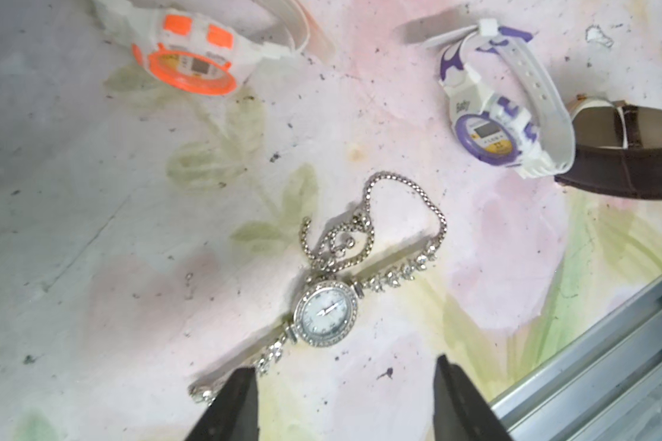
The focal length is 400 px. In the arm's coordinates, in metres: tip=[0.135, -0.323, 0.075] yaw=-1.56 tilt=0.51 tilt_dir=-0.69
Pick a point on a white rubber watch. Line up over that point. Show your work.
White rubber watch: at (186, 48)
Going straight down, the gripper lands at: (291, 287)
Gap right in the image ~ -0.034 m
Gap up in the image ~ 0.077 m
Image right, in the arm's axes = (cos(yaw), sin(yaw)) = (cos(-1.56), sin(-1.56)) = (0.011, -1.000)
Image up, in the arm's axes = (-sin(yaw), cos(yaw)) = (1.000, 0.011)
Move = gap right * image right + gap up * image up = -0.034 * (0.011, -1.000) + 0.077 * (1.000, 0.011) = (0.077, 0.035) m
Target = tip + move = (0.135, -0.323) + (0.077, 0.035) = (0.212, -0.288) m
Length of the move = sqrt(0.077**2 + 0.035**2) = 0.085 m
Lined up already (within 0.02 m)? 0.085 >= 0.02, so no
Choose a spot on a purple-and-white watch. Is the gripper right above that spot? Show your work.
Purple-and-white watch: at (515, 137)
Going straight down, the gripper lands at: (291, 287)
Gap right in the image ~ 0.076 m
Gap up in the image ~ 0.054 m
Image right, in the arm's axes = (cos(yaw), sin(yaw)) = (cos(-1.56), sin(-1.56)) = (0.011, -1.000)
Image up, in the arm's axes = (-sin(yaw), cos(yaw)) = (1.000, 0.011)
Move = gap right * image right + gap up * image up = 0.076 * (0.011, -1.000) + 0.054 * (1.000, 0.011) = (0.055, -0.075) m
Target = tip + move = (0.135, -0.323) + (0.055, -0.075) = (0.190, -0.398) m
Length of the move = sqrt(0.055**2 + (-0.075)**2) = 0.093 m
Lined up (within 0.02 m)? 0.093 >= 0.02, so no
